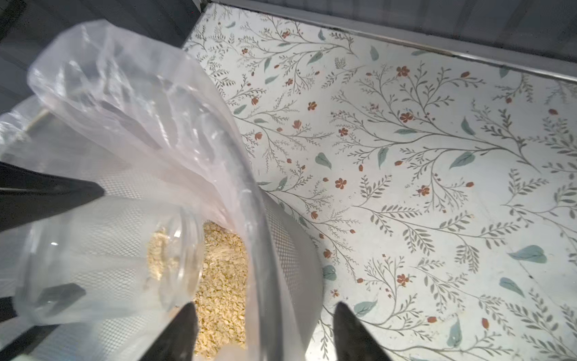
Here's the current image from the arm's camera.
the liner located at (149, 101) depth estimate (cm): 12.0
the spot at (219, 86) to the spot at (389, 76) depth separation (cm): 10.9
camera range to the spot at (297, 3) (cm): 48.5
